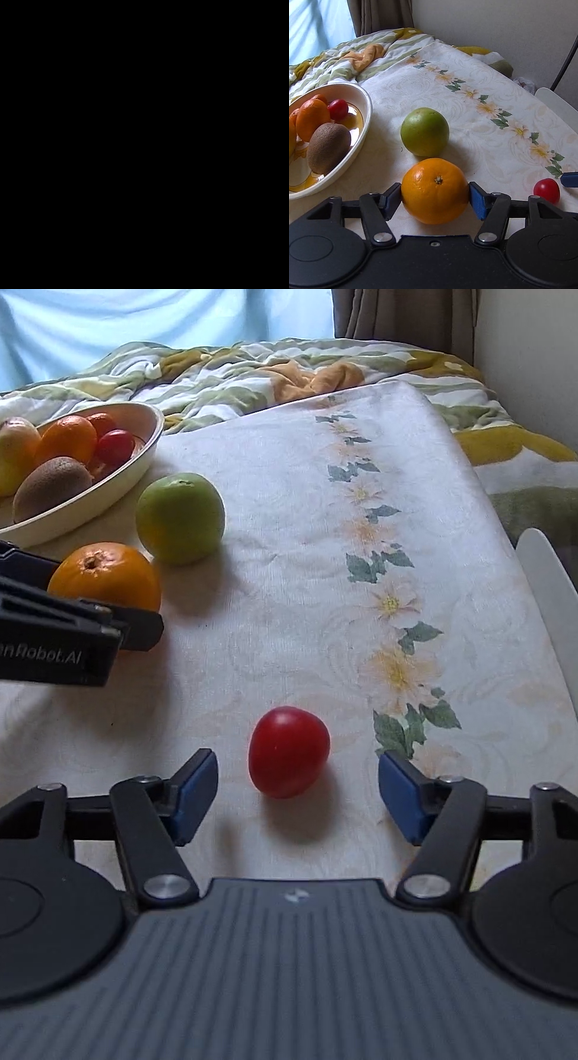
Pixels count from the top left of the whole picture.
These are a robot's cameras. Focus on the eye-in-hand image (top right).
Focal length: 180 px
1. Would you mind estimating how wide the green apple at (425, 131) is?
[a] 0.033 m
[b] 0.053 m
b
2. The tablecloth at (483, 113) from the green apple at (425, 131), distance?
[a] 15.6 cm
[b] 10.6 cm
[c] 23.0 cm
b
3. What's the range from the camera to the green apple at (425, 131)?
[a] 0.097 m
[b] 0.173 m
b
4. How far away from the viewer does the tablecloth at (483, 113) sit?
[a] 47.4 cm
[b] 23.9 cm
b
